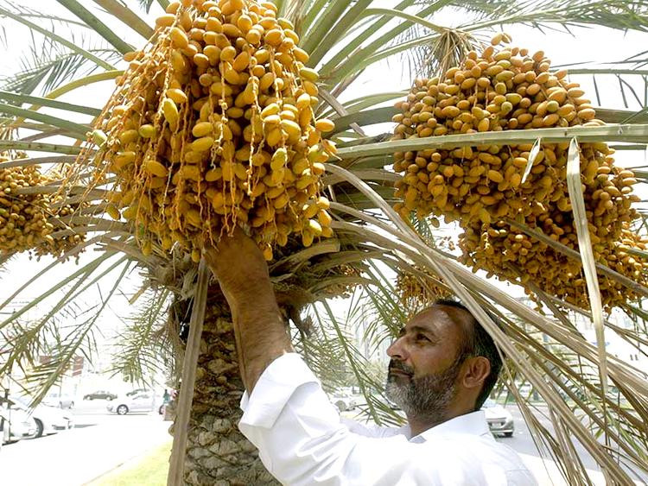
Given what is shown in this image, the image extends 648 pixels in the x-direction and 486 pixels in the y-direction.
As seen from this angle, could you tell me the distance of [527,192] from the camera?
1467mm

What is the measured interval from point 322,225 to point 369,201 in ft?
3.05

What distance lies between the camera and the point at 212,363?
2.21 m

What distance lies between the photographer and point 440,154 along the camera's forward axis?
1.45 metres

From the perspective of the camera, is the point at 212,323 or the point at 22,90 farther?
the point at 22,90

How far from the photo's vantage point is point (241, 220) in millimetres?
1172

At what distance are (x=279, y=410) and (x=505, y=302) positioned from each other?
0.57 m

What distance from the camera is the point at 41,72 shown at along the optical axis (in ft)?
11.3

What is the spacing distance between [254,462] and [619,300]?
1.44 meters

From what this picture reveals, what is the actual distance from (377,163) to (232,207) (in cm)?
111

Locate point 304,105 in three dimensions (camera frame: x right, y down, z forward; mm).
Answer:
(-38, -268, 1103)

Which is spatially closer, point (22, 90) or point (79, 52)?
point (79, 52)

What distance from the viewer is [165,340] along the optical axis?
2.50 metres

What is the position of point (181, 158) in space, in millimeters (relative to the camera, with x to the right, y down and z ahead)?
(-261, -154, 1030)

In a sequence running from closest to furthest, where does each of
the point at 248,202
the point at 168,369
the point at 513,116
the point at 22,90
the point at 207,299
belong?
the point at 248,202, the point at 513,116, the point at 207,299, the point at 168,369, the point at 22,90

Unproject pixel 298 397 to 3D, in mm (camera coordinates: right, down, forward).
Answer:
(-58, 349, 1275)

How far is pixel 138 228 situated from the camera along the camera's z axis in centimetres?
122

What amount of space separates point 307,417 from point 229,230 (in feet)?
1.52

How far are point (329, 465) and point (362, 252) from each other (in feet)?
3.68

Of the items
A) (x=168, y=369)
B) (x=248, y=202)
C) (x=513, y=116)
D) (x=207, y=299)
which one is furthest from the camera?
(x=168, y=369)

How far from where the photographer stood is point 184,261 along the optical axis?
215cm

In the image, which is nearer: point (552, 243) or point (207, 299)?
point (552, 243)

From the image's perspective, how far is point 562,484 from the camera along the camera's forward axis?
296 inches
